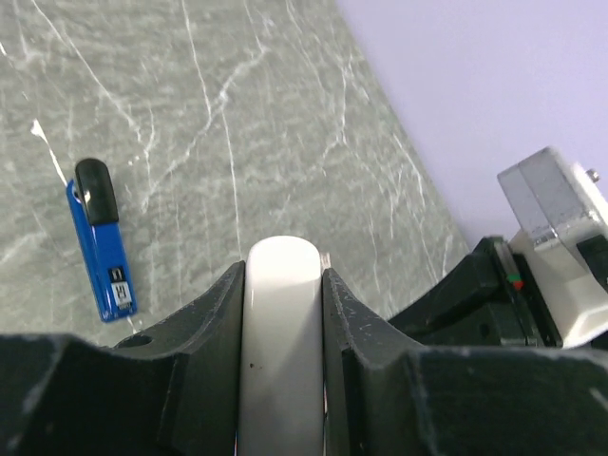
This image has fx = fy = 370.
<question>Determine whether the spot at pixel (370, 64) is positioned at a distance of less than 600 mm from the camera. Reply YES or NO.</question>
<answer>NO.</answer>
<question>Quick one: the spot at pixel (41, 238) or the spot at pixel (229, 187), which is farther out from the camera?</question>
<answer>spot at pixel (229, 187)</answer>
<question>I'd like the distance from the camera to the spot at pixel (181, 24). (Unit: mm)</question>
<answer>525</answer>
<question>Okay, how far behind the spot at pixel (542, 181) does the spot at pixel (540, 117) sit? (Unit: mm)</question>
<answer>459</answer>
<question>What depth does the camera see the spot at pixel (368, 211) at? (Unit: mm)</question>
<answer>605</answer>
